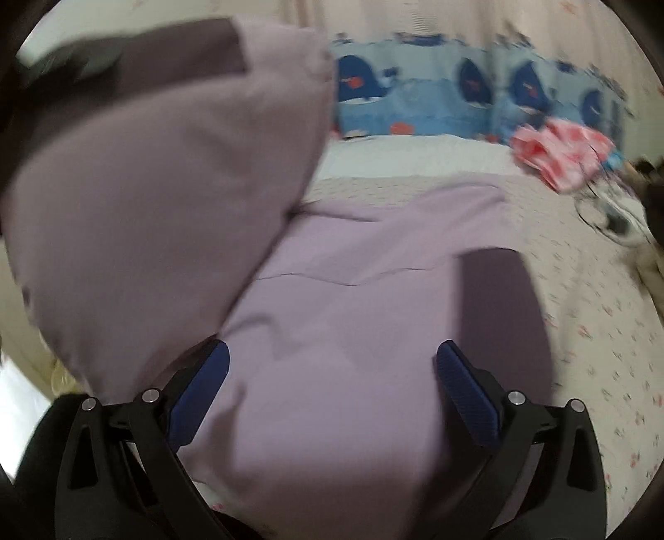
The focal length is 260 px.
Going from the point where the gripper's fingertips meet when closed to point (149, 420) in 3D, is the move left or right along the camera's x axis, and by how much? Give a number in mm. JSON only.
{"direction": "left", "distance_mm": 54}

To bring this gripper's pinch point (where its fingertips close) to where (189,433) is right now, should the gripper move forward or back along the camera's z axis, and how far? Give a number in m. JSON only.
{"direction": "back", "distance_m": 0.064}

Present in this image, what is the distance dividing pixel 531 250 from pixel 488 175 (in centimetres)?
35.6

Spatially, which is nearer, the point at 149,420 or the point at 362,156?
the point at 149,420

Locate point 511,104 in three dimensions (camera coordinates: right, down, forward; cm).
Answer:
(66.6, -61.0, 60.8)

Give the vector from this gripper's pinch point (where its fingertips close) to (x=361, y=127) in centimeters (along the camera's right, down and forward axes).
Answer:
(13.2, -65.1, 84.2)

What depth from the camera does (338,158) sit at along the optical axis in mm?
813

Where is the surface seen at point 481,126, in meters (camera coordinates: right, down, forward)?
(0.632, -0.606, 0.810)

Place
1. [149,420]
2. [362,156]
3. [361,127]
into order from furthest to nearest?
1. [361,127]
2. [362,156]
3. [149,420]

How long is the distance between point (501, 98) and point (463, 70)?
209 millimetres

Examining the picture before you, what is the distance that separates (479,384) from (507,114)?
1030mm

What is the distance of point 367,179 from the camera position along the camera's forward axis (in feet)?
2.232

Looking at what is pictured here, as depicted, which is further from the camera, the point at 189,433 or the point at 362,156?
the point at 362,156

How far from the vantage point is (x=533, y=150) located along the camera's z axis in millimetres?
520

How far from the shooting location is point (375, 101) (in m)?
0.893

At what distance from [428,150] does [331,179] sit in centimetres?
33.1

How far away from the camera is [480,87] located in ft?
2.368

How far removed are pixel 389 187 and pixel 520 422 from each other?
2.005ft

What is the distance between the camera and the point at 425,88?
0.794 meters

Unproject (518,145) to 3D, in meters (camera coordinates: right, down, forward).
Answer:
(0.584, -0.390, 0.563)

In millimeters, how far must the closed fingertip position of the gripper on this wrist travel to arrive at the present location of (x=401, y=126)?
1053

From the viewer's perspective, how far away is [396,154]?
74.4cm

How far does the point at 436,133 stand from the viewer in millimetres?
879

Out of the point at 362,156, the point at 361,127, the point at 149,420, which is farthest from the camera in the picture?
the point at 361,127

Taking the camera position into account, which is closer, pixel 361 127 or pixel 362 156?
pixel 362 156

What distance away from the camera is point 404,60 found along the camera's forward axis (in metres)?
0.749

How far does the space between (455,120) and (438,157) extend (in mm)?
357
